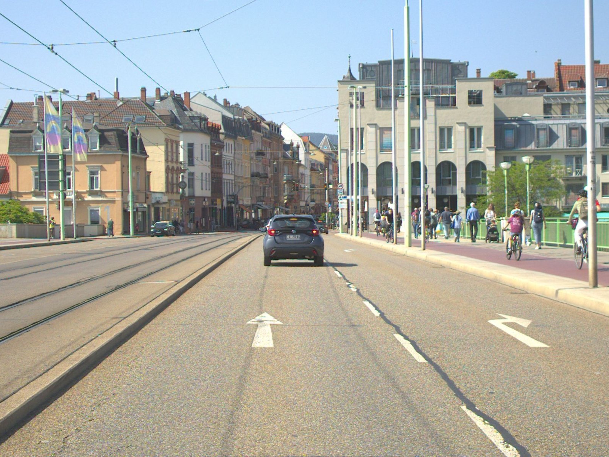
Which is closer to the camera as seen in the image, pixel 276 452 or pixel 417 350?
pixel 276 452

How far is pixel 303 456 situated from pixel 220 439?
2.61 ft

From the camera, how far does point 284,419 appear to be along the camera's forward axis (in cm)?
951

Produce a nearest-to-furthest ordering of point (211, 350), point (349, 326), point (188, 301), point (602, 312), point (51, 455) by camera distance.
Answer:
point (51, 455) < point (211, 350) < point (349, 326) < point (602, 312) < point (188, 301)

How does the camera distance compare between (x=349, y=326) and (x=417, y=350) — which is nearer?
(x=417, y=350)

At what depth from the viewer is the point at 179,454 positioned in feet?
26.8

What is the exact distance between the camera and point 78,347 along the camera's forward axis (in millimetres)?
13481

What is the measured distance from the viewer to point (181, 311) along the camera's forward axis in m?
19.4

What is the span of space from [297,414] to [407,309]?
1062 centimetres

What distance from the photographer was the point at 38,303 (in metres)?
20.1

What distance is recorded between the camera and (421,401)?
10442 millimetres

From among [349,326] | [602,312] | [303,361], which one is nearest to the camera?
[303,361]

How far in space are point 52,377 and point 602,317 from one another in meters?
9.99

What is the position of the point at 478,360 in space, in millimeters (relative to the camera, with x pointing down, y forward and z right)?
(1338, 13349, 1779)

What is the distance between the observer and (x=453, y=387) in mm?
11270

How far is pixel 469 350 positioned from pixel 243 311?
605cm

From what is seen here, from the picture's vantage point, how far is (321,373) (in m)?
12.2

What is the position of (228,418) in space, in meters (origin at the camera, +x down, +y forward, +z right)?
(1.38, 9.54, -0.56)

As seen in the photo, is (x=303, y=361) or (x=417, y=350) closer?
(x=303, y=361)

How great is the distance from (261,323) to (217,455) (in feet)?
30.7

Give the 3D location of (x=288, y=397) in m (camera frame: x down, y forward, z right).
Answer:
(1.36, 10.61, -0.13)

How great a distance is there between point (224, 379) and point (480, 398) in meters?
2.43

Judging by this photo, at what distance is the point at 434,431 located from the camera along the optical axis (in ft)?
29.8
